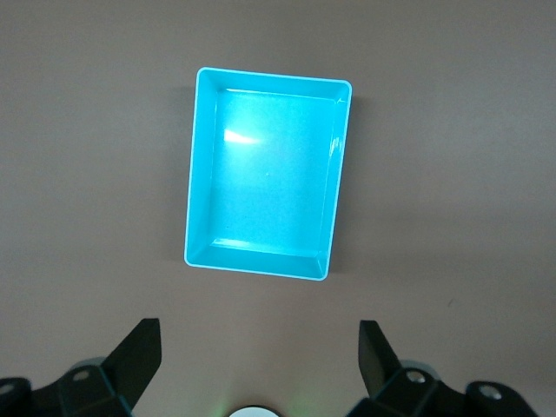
From where this photo was taken, how far away is the spot at pixel x=130, y=254, in cm? Tell me briefly.
Answer:
Looks like 67 cm.
From where this photo was taken, how far away is the spot at pixel x=285, y=191, in cm? Tell me briefly.
Answer:
Looks like 64 cm.
From where this photo was taken, how far away is the spot at pixel x=162, y=110, in cm? Tell me briefly.
Answer:
Looks like 63 cm.
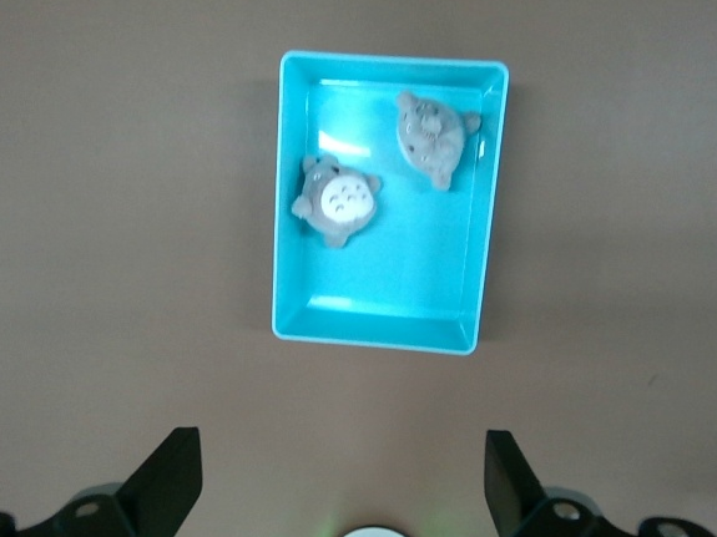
From where this photo was taken, how far away is the spot at pixel x=71, y=307, in cm? Tell me briefly.
Answer:
Looks like 70 cm.
From where this photo was taken, how far away is the spot at pixel x=311, y=81, in cm? Tell me briefly.
Answer:
Looks like 61 cm.
From where this photo was taken, how far away is the spot at pixel x=600, y=153, in cm? Tell me briefly.
Answer:
Looks like 60 cm.
